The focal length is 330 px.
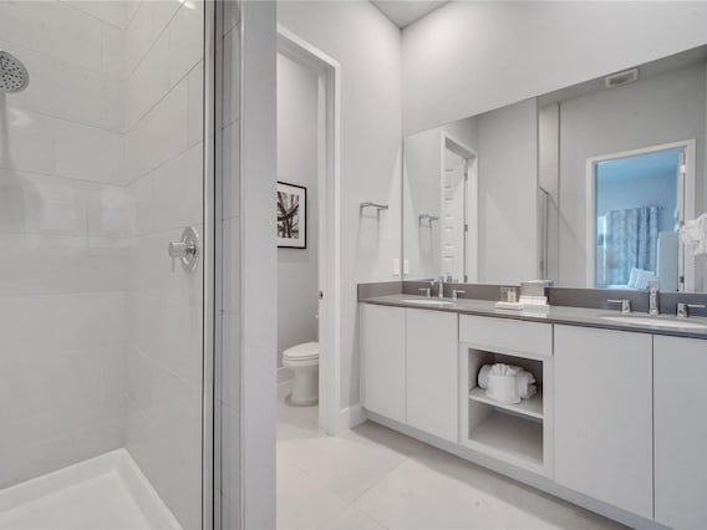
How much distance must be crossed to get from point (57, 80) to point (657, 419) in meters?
2.77

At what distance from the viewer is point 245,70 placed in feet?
2.76

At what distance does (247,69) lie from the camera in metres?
0.84

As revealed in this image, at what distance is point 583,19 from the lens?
1865mm

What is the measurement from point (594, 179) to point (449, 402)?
4.68ft

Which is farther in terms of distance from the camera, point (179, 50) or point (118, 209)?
point (118, 209)

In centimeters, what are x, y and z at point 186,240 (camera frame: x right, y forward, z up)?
(-53, 102, 8)

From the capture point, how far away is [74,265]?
4.77 ft

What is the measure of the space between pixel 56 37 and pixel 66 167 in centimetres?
57

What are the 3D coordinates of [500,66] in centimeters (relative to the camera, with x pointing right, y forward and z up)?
(93, 217, 126)

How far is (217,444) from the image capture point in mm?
935

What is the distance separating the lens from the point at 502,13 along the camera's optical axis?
7.04 feet

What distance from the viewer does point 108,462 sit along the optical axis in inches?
59.2

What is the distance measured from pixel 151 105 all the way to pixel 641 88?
2.29 meters

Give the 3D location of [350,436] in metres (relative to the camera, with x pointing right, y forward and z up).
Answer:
(-0.02, 2.07, -1.07)

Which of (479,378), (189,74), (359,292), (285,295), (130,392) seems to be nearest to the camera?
(189,74)

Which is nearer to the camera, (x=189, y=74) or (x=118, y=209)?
(x=189, y=74)

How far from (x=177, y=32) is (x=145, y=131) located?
0.44m

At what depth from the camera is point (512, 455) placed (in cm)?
164

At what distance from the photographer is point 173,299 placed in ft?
3.76

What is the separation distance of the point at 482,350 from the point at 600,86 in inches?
60.5

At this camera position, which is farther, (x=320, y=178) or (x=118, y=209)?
(x=320, y=178)

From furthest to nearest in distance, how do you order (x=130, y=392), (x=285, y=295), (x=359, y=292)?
(x=285, y=295), (x=359, y=292), (x=130, y=392)
